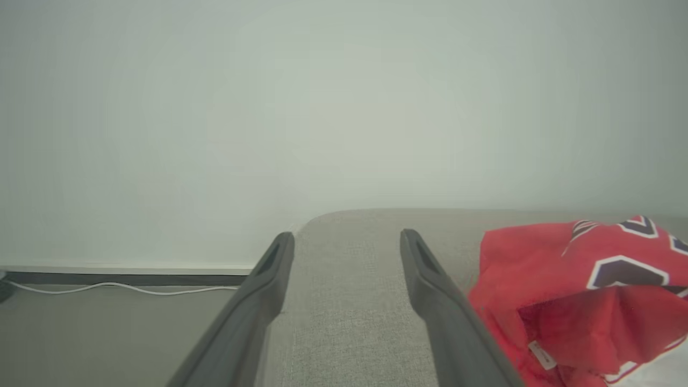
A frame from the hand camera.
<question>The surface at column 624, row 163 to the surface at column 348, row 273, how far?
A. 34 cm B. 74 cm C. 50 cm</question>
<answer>B</answer>
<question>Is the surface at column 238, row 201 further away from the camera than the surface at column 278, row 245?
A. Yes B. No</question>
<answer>A</answer>
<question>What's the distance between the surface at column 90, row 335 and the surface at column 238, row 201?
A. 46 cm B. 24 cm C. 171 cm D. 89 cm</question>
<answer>A</answer>
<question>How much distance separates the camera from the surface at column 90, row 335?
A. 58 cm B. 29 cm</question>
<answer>A</answer>
